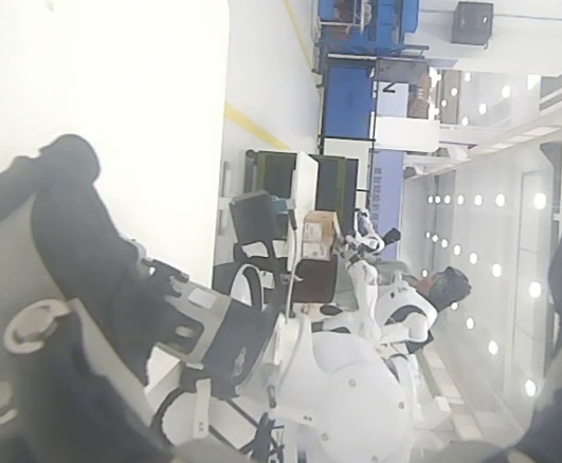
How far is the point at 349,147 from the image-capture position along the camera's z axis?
250.84 inches

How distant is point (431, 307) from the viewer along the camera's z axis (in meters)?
2.509

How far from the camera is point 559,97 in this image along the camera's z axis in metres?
5.394

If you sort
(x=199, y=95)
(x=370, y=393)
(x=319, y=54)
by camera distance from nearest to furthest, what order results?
(x=370, y=393) < (x=199, y=95) < (x=319, y=54)

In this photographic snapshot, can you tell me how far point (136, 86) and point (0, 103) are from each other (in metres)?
0.194

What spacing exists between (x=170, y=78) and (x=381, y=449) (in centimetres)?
48.5

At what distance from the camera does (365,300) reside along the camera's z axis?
2.574m

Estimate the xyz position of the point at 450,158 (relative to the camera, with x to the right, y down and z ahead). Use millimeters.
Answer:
(2551, -1112, 6604)

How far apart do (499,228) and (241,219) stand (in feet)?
21.715

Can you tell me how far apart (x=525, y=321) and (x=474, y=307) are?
0.906 metres

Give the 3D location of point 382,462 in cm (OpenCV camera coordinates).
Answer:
(8.4, 17.6, 38.4)

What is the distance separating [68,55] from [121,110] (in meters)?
0.097

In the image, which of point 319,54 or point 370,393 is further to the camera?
point 319,54

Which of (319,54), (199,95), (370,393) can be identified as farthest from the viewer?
(319,54)

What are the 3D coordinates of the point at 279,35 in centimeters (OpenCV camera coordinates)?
(1.6, -177.3, 406.1)

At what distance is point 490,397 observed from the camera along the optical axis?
5.821m

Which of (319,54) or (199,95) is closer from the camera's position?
(199,95)

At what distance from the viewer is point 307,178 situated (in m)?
2.564

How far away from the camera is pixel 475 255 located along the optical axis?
21.579 feet

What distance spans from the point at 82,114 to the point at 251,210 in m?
0.203

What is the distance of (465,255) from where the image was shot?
6.693 m

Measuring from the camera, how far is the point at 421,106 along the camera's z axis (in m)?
6.351
